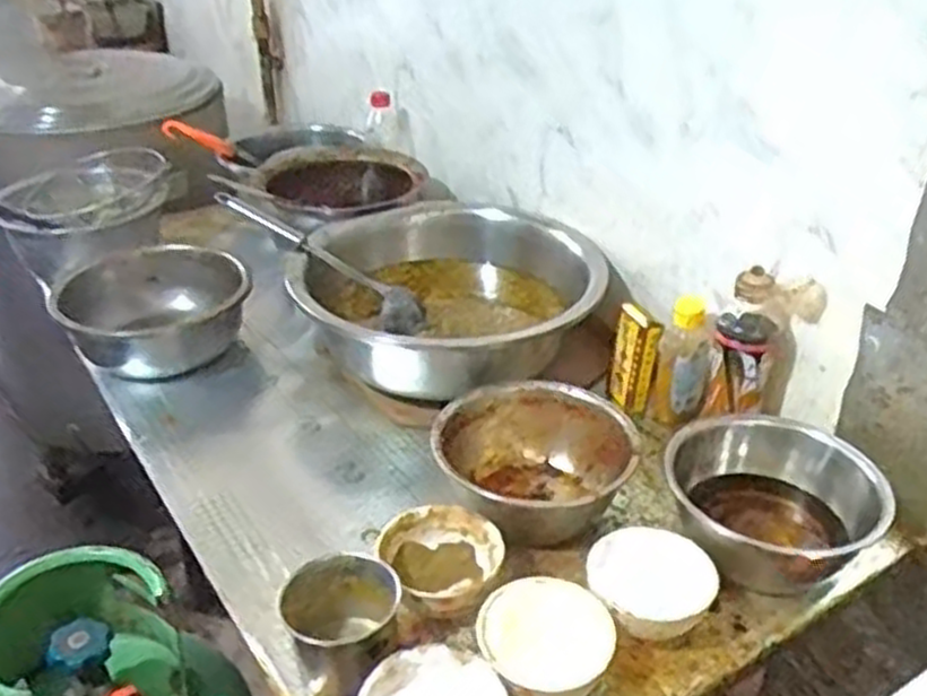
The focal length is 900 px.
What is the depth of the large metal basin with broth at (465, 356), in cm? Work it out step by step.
Endpoints: (318, 328), (607, 260)
Actual size ≈ 38.3 cm
Size in the image = √((607 - 318)² + (328 - 260)²) = 297 px
Depth = focal length × actual size / size in the image = 900 × 38.3 / 297 = 116.1 cm
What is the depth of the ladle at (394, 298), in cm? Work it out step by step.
Endpoints: (227, 193), (411, 336)
Actual size ≈ 30.0 cm
Size in the image = √((411 - 227)² + (336 - 193)²) = 233 px
Depth = focal length × actual size / size in the image = 900 × 30.0 / 233 = 115.9 cm
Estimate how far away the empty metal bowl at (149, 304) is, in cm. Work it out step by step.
Endpoints: (49, 313), (251, 275)
Actual size ≈ 26.8 cm
Size in the image = √((251 - 49)² + (313 - 275)²) = 206 px
Depth = focal length × actual size / size in the image = 900 × 26.8 / 206 = 117.1 cm
